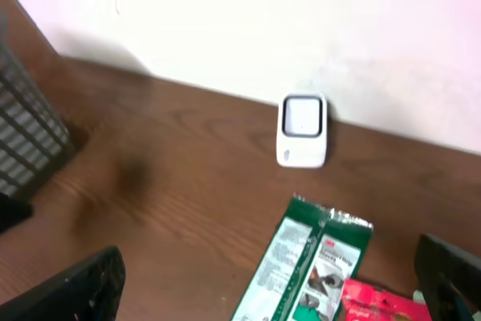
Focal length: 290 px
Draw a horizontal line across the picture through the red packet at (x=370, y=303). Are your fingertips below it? No.
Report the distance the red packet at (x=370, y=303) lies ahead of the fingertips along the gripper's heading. Approximately 7.9 inches.
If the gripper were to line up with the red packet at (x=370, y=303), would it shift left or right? From what I can see, right.
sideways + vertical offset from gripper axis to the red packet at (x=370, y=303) You'd move 5.7 inches to the right and 10.5 inches down.
